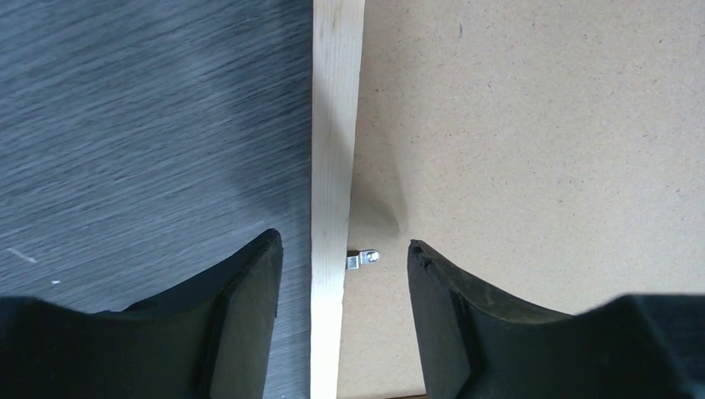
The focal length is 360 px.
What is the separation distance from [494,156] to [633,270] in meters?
0.127

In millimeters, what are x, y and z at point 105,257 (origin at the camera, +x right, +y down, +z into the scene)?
(-110, 26, 158)

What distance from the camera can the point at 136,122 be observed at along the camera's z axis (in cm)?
13.0

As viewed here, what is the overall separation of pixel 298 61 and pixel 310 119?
2.1 centimetres

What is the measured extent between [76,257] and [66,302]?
0.030 m

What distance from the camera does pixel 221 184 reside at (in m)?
0.147

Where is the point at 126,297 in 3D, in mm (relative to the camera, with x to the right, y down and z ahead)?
(-109, 47, 172)

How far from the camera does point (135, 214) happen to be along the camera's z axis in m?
0.149

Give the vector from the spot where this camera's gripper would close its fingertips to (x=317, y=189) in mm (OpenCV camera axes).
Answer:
(-12, -23, 1)

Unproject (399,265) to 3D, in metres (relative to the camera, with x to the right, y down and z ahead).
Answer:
(0.024, 0.033, 0.183)

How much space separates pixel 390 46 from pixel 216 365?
4.35 inches

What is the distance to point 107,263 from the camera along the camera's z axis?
0.160 m

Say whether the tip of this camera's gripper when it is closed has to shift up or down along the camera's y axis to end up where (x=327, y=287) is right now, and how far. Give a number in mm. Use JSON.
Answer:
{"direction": "down", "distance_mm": 25}

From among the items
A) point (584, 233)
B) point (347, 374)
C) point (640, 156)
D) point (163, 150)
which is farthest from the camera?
point (347, 374)

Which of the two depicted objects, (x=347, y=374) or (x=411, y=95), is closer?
(x=411, y=95)

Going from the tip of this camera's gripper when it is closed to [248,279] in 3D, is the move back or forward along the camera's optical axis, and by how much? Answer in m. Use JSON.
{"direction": "back", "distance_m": 0.051}

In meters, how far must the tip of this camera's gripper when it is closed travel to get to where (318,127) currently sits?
0.049

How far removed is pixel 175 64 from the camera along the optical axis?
121 millimetres

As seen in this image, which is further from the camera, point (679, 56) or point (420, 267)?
point (679, 56)

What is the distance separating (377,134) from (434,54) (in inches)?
1.41

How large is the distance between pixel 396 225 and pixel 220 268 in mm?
89

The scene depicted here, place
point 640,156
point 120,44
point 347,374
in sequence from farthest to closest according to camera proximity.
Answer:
point 347,374
point 640,156
point 120,44

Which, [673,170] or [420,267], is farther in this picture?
[673,170]

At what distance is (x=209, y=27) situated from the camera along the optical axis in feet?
0.382

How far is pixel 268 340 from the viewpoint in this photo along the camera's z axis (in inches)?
4.95

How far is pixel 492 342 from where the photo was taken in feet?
0.201

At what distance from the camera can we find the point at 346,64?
4.95 inches
